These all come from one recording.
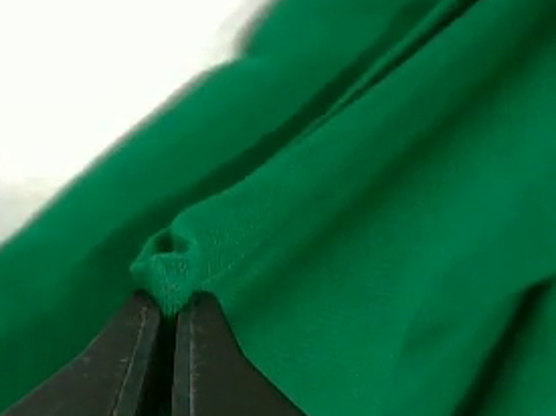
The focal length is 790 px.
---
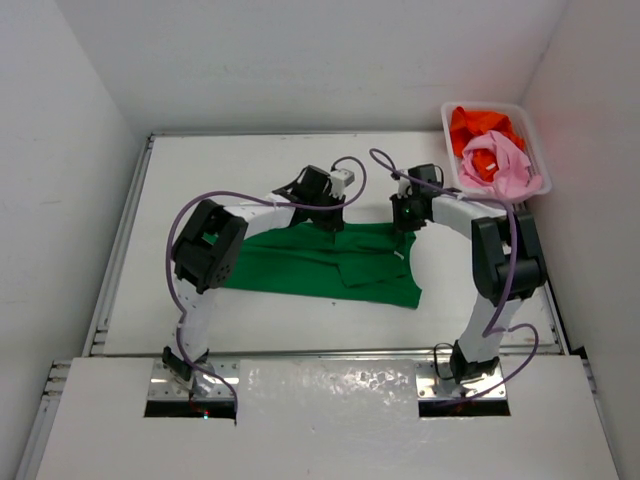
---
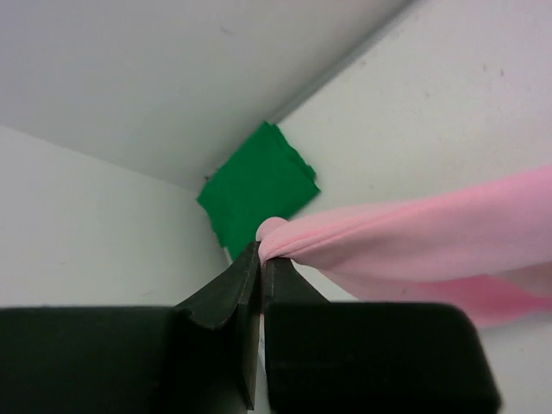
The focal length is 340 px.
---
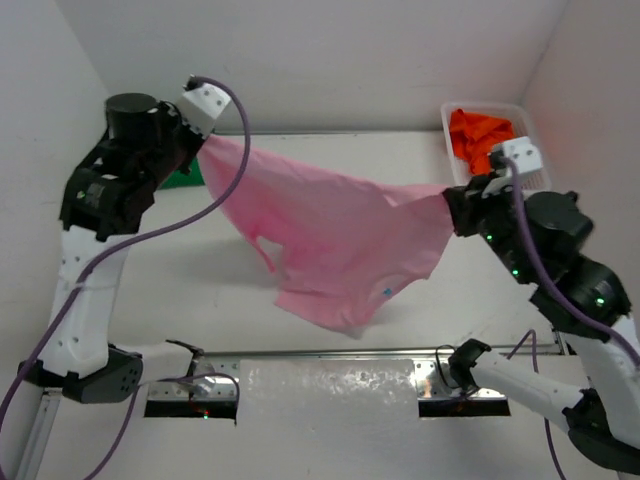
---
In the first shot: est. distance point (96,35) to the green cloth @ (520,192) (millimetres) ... 99
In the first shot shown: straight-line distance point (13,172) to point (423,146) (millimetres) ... 87
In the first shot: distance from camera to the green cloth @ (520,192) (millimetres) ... 182
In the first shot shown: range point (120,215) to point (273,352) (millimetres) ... 43
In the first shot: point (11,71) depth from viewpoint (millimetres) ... 154
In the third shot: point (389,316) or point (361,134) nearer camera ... point (389,316)
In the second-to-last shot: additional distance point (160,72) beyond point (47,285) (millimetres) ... 109
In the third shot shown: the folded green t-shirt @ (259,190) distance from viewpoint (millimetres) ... 672
